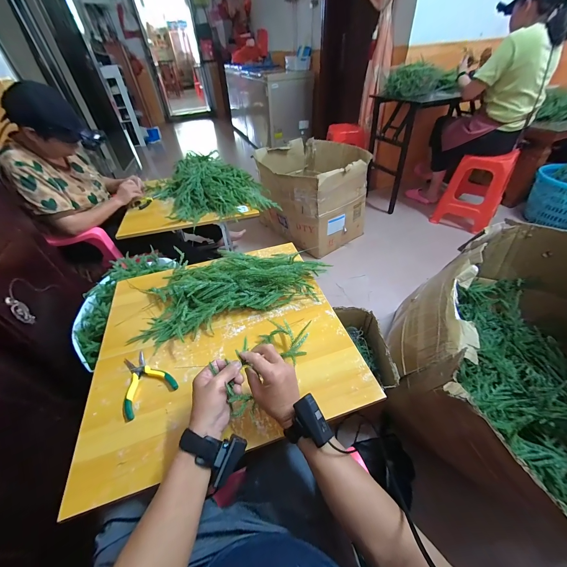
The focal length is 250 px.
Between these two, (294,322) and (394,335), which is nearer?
(294,322)

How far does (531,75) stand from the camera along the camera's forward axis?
4.009 feet

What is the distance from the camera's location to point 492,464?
1.716ft

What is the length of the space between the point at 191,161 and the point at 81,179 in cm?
45.9

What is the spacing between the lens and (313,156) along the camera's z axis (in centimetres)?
184.7

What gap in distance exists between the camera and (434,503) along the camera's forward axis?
766 mm

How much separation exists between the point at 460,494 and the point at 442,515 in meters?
0.083

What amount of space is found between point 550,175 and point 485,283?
3.575 ft

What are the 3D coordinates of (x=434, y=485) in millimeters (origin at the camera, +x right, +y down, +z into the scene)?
(467, 626, 778)

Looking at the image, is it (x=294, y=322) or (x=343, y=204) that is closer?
(x=294, y=322)

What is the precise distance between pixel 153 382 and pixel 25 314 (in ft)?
1.358

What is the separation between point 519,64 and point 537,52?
3.69 inches

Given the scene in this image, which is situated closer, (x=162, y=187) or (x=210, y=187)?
(x=210, y=187)

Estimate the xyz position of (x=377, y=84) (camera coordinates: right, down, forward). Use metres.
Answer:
(0.685, -1.451, 1.828)

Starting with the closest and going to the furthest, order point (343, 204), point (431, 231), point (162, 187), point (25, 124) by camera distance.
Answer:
1. point (25, 124)
2. point (162, 187)
3. point (343, 204)
4. point (431, 231)

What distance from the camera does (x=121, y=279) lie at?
805 mm

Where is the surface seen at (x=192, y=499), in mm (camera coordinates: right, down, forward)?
(-124, 295, 343)

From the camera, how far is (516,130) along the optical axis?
1.385 metres

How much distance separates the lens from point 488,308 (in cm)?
109.0

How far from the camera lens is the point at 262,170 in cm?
149.4

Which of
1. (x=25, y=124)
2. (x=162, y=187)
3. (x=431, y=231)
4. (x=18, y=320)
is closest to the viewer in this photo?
(x=18, y=320)

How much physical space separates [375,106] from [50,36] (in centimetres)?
213.9

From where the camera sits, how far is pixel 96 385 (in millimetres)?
555
